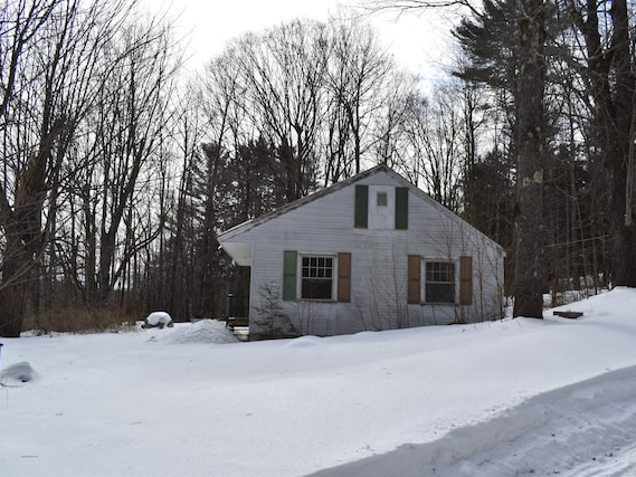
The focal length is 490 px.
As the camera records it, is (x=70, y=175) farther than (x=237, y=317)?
No

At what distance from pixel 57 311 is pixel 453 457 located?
55.1ft

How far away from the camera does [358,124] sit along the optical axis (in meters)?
26.7

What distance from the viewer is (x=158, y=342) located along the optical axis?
11800 mm

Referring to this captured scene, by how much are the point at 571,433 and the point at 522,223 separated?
524cm

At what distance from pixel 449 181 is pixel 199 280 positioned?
1606cm

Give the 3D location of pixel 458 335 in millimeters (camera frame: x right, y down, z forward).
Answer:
(2228, 1539, 7791)

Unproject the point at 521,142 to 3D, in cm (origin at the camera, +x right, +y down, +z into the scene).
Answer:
(359, -169, 867)

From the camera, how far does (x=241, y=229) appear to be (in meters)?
12.8

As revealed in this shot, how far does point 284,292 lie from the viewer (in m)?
12.8

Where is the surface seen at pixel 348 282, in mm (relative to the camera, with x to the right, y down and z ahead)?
(791, 1143, 12949)

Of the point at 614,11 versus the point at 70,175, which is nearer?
the point at 70,175

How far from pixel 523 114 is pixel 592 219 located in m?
19.5

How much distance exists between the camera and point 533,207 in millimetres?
8469

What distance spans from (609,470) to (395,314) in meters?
9.65

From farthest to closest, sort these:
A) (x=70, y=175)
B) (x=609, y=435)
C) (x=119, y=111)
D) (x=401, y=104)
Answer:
1. (x=401, y=104)
2. (x=119, y=111)
3. (x=70, y=175)
4. (x=609, y=435)

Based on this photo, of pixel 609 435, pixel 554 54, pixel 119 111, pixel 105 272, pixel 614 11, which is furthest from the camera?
pixel 105 272

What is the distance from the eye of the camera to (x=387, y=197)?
13.4 metres

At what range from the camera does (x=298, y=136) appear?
26.9 m

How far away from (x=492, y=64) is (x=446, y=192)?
32.1 ft

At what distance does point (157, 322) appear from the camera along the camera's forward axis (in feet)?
53.9

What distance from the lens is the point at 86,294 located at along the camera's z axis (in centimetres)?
1874

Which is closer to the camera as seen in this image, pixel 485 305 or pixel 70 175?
pixel 70 175
